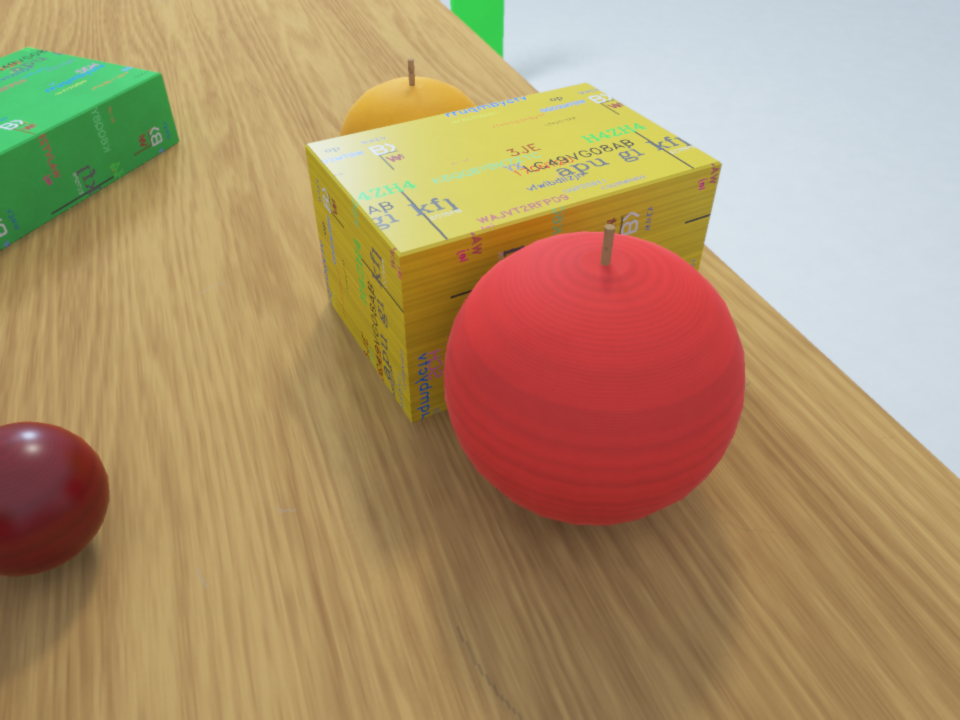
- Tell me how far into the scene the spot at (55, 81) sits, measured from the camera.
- ~375 mm
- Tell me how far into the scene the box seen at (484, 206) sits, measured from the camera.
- ~231 mm
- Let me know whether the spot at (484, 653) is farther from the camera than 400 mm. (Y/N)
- N
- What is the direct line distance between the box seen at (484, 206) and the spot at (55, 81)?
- ~266 mm
